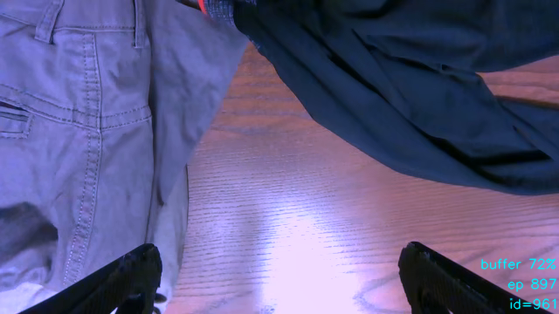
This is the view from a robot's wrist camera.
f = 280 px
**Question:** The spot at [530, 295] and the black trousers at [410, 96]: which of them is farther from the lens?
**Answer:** spot at [530, 295]

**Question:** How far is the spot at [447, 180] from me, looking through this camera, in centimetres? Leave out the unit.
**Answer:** 32.0

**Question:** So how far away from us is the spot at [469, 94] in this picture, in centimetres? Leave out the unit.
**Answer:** 30.1

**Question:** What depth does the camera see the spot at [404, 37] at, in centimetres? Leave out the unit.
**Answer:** 27.5

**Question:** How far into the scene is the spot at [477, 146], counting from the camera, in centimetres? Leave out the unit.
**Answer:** 31.4

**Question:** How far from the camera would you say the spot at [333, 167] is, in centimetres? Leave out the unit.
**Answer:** 31.0

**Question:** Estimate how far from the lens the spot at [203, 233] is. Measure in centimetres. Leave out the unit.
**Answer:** 31.0

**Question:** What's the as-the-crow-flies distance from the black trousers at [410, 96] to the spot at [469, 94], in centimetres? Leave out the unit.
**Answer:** 6.8

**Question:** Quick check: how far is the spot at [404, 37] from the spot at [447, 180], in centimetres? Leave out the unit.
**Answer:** 16.5

